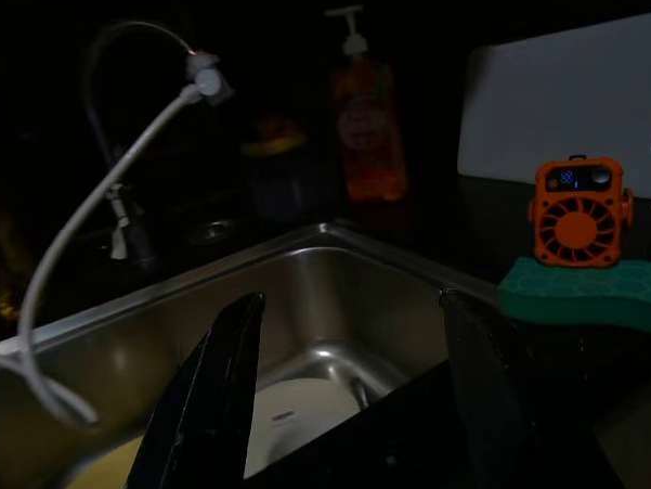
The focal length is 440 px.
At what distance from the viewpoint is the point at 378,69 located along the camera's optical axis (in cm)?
59.0

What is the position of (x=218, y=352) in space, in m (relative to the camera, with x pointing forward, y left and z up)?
(0.082, 0.020, -0.020)

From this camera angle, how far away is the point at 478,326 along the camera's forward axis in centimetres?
8.9

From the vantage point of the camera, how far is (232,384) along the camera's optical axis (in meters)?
0.077

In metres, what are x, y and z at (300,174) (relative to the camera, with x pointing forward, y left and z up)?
(0.671, 0.038, 0.109)

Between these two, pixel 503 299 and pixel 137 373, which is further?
pixel 137 373

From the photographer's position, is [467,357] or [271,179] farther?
[271,179]

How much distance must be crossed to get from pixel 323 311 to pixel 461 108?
1.272ft

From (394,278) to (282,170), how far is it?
25.0cm

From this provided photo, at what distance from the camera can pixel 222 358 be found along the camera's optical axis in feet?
0.266

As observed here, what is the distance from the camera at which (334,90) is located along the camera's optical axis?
0.615 meters

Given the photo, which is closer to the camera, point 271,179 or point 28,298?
point 28,298

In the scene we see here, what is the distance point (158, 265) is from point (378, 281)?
307 mm

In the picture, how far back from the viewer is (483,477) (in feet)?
0.269

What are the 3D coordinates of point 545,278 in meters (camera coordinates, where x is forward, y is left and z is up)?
(0.345, -0.172, -0.026)

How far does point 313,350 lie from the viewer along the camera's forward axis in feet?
2.165

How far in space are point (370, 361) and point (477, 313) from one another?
0.542m

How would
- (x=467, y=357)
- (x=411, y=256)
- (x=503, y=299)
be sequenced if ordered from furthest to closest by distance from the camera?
(x=411, y=256) → (x=503, y=299) → (x=467, y=357)

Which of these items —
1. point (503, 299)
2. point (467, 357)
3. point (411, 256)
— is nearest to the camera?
point (467, 357)

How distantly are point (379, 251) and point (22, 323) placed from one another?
392 millimetres

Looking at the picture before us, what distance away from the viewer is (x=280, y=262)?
639 mm

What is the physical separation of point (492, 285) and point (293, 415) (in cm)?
31.7

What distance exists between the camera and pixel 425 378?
0.300m
